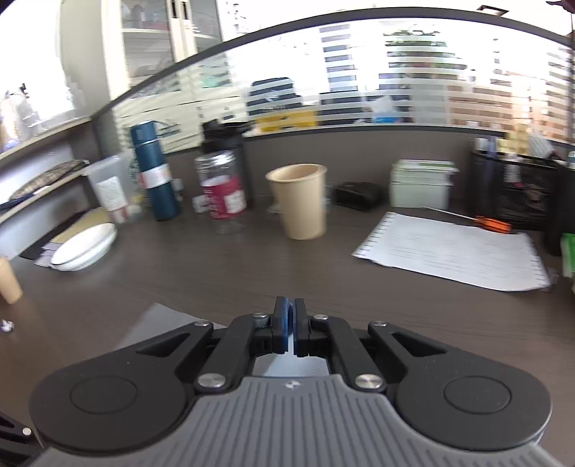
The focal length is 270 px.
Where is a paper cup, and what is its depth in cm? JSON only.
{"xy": [300, 199], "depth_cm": 34.9}
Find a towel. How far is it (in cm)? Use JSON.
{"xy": [162, 320], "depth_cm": 27.5}
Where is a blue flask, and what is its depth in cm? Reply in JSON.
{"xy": [153, 172], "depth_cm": 51.0}
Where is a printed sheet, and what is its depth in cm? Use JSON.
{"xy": [453, 252], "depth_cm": 29.1}
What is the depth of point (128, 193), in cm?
57.1
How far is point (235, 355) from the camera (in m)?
0.066
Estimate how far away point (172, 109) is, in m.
0.568
